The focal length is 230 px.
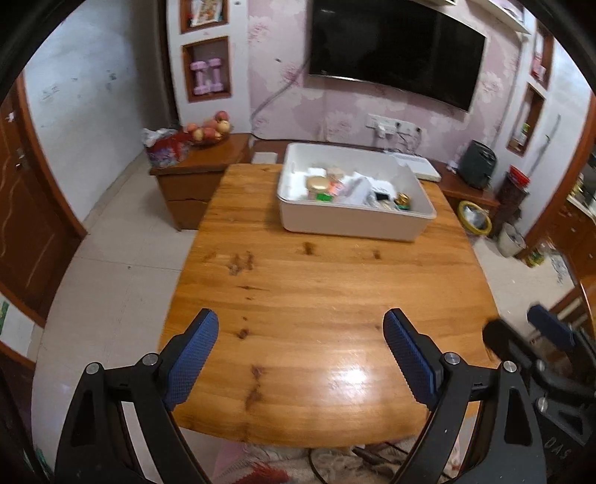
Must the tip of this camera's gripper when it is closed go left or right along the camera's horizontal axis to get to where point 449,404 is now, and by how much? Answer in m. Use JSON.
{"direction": "right", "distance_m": 0.046}

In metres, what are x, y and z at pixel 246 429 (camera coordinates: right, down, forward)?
(-0.069, 0.240, 0.228)

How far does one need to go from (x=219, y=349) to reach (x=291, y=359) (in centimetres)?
10.7

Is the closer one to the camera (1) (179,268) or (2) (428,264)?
(2) (428,264)

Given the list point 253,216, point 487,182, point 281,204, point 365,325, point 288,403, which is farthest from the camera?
point 487,182

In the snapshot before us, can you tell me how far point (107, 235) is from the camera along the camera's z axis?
128.6 cm

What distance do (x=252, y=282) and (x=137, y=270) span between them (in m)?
1.164

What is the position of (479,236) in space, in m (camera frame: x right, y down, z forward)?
(1.093, -0.074, 1.060)

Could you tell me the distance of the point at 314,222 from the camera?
42.4 cm

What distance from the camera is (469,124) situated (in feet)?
3.567

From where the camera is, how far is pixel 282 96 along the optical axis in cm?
112.8

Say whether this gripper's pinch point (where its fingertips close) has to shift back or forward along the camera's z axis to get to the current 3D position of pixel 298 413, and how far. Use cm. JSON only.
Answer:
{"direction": "forward", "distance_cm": 11.7}

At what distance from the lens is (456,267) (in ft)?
1.354

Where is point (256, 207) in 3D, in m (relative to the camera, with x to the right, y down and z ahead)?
(-0.094, -0.092, 0.497)

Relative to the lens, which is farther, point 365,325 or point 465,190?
point 465,190

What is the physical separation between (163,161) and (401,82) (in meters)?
1.341

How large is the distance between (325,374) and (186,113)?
1447 millimetres

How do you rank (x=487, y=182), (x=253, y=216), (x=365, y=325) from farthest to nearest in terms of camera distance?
(x=487, y=182), (x=253, y=216), (x=365, y=325)

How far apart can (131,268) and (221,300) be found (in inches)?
46.66

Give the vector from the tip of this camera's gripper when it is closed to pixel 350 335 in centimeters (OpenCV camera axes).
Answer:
(7.9, 9.7, 19.4)

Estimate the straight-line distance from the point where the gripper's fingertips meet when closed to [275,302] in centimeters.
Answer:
23.4

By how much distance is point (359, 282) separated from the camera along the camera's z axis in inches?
15.18

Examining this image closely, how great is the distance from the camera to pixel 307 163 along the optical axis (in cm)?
56.8

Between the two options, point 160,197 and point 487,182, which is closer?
point 487,182

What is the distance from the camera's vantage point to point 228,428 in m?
0.226

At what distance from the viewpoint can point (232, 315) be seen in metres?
0.337

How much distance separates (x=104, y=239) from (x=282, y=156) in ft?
4.729
